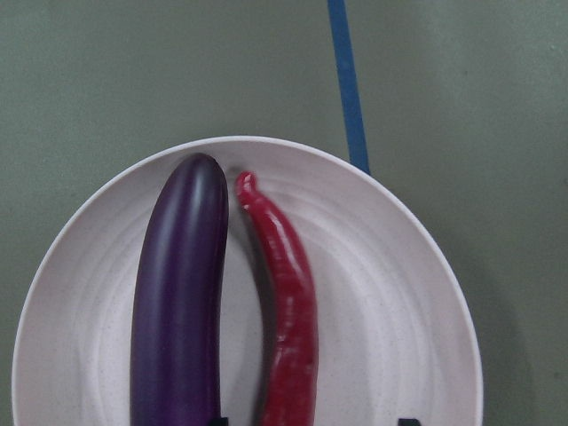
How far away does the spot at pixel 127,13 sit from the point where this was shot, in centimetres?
26.2cm
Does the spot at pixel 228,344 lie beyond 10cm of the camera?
Yes
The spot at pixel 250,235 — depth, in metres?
0.222m
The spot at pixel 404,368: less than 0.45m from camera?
Yes
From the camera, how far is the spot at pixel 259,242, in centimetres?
21.8cm
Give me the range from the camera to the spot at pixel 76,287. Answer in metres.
0.218m
